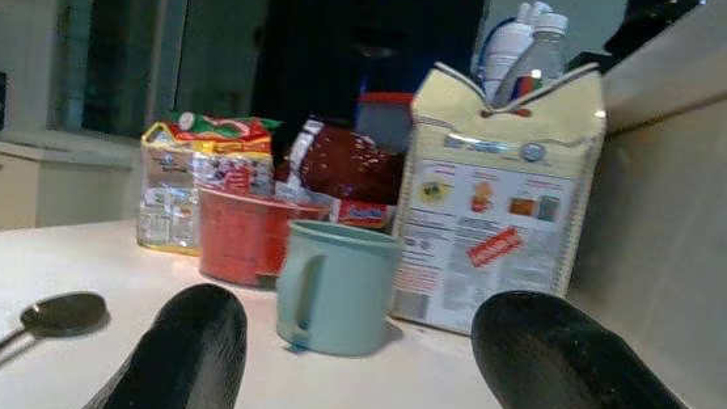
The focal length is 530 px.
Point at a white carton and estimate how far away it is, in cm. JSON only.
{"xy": [493, 213], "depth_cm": 43.6}
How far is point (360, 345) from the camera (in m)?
0.36
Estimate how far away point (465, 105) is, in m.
0.47
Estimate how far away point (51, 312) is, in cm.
32.0
